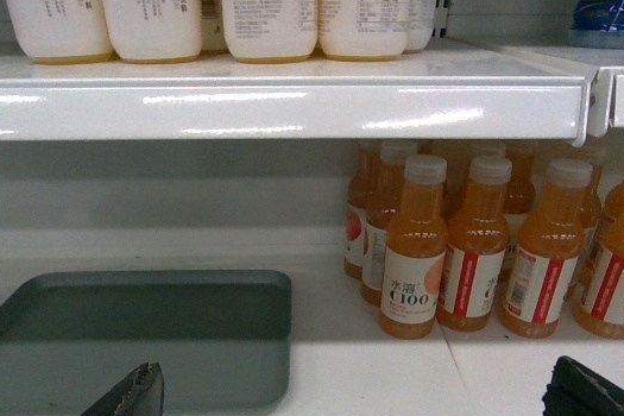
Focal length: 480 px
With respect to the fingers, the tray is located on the left.
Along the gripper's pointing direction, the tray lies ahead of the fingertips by 0.277 m.
